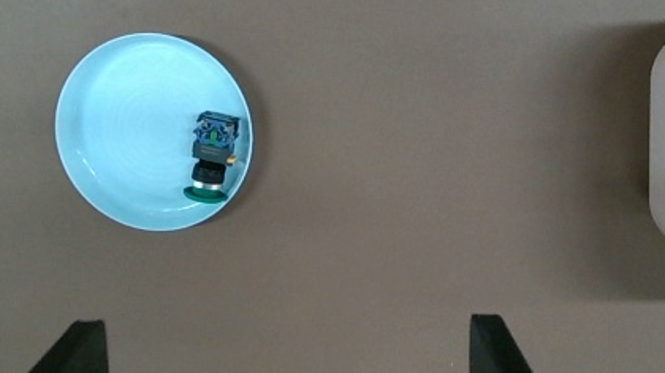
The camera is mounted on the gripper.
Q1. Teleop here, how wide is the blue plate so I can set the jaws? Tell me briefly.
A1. Maybe 0.184 meters.

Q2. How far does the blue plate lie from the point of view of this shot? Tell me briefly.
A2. 0.570 meters.

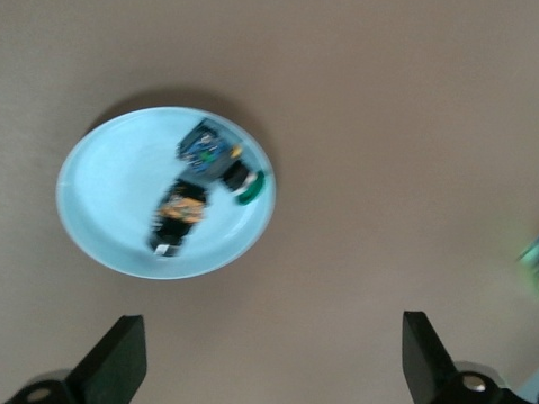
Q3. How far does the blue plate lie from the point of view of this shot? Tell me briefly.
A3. 0.389 meters.

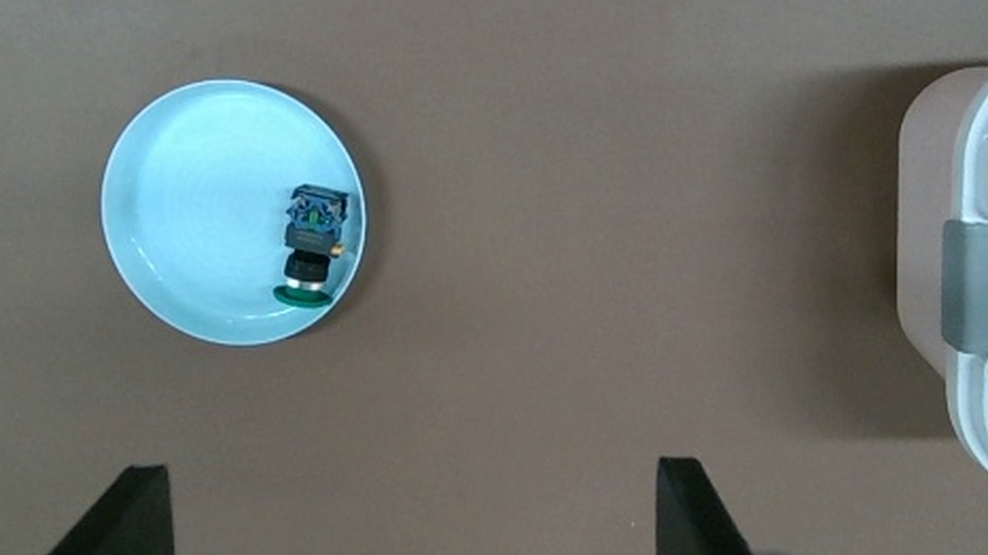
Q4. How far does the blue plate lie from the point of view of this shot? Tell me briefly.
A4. 0.571 meters.

